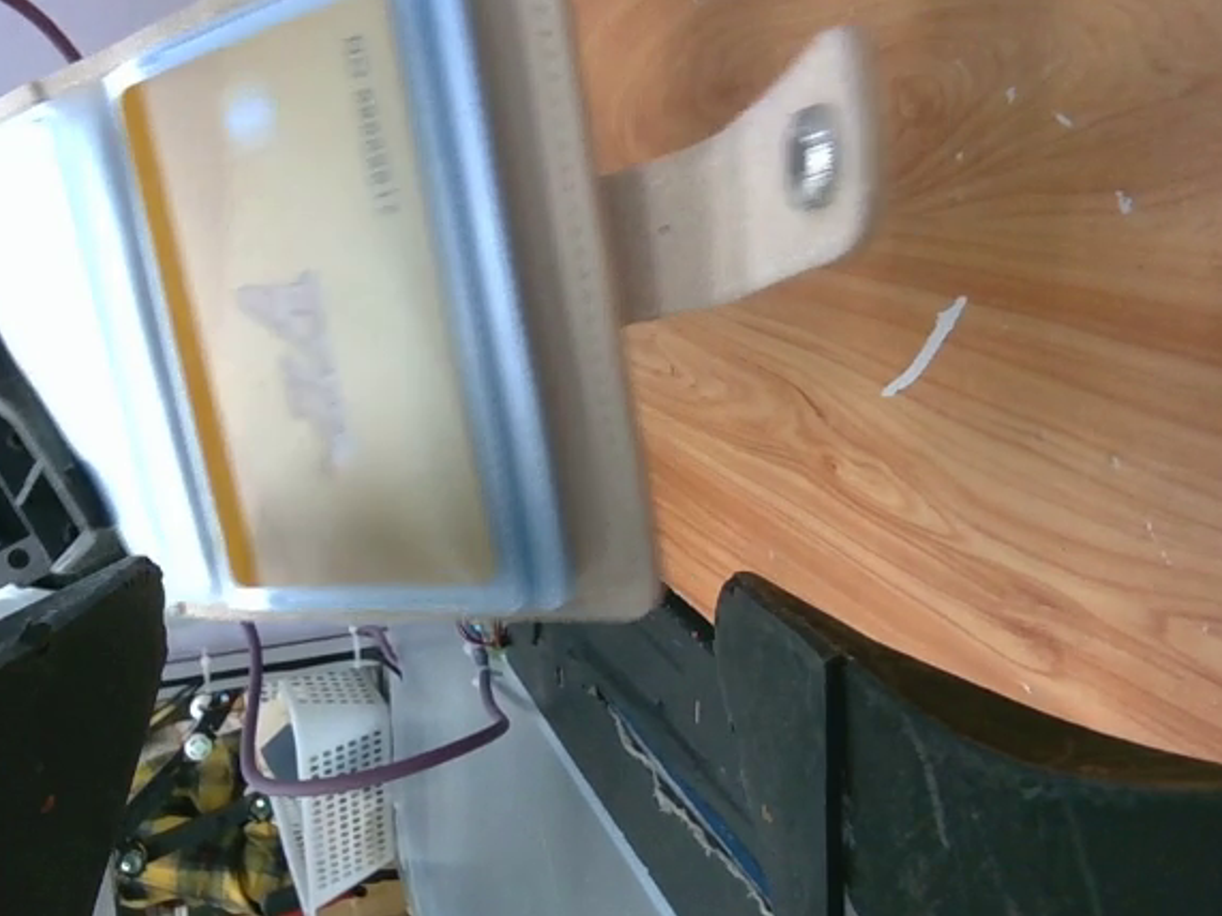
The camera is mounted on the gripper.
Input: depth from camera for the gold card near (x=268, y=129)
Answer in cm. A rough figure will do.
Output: The range from the camera to the gold card near (x=268, y=129) is 14 cm.
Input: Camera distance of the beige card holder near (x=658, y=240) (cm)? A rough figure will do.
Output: The beige card holder near (x=658, y=240) has a depth from the camera of 13 cm.
